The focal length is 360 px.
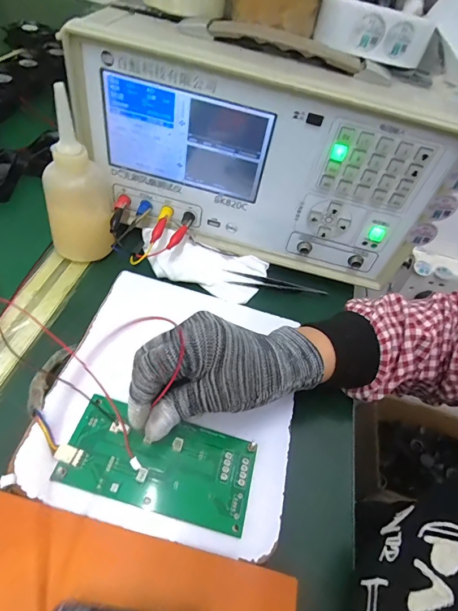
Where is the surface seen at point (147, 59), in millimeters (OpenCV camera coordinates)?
(-67, -204, 299)

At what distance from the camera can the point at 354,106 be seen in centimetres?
28.8

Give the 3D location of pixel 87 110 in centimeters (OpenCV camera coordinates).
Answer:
(-13.3, -18.4, 33.9)

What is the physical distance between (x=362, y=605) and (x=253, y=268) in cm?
30.3

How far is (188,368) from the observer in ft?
0.791

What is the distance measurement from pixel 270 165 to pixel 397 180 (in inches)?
5.03

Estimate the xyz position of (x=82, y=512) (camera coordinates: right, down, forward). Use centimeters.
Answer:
(-9.6, 13.6, 23.7)

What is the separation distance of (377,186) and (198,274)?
0.197 m

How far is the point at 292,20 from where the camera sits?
1.056 ft

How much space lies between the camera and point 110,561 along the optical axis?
22.2cm

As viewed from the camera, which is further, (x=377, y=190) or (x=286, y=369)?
(x=377, y=190)

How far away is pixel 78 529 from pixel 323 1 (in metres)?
0.482

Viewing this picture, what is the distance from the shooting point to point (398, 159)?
1.036ft

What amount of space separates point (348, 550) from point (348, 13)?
1.432ft

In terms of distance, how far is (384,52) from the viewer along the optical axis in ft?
1.066

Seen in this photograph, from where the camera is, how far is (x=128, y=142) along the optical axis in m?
0.356

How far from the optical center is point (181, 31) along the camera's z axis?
318mm

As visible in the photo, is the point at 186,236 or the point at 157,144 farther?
the point at 186,236

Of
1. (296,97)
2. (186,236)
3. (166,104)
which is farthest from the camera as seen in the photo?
(186,236)

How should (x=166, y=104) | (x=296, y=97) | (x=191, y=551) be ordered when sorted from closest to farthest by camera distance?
(x=191, y=551), (x=296, y=97), (x=166, y=104)

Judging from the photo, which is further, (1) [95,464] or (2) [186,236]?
(2) [186,236]

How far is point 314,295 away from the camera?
408 mm

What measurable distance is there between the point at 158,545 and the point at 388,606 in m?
0.138
